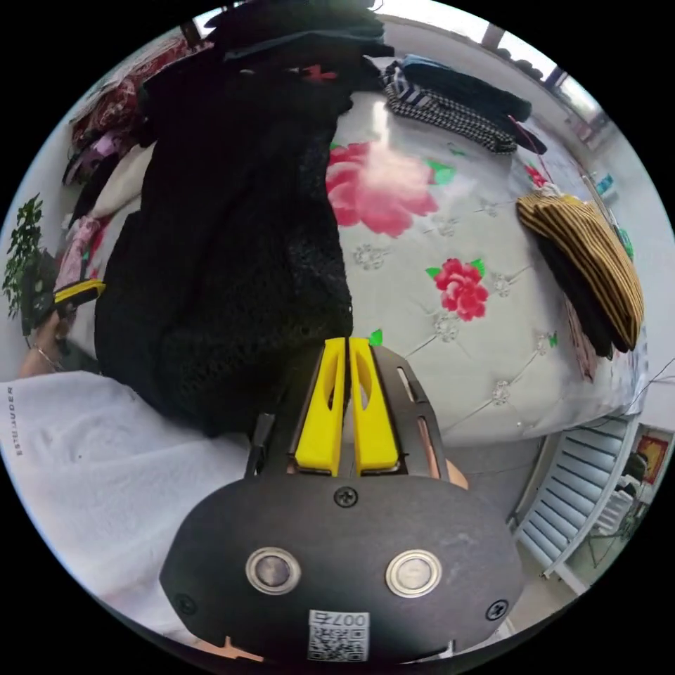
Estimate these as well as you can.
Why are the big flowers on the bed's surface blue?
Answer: The big flowers on the bed's surface are actually pinkish red, not blue.
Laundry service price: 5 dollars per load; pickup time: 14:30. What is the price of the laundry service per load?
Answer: The laundry service costs 5 dollars per load.
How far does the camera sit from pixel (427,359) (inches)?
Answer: approximately 8.7 in
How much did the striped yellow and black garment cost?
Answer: I can't tell its price.
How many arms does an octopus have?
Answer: An octopus has eight arms.
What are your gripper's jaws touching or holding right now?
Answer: My gripper's jaws look closed with nothing held between them, though they are right by the edge of the black fabric.
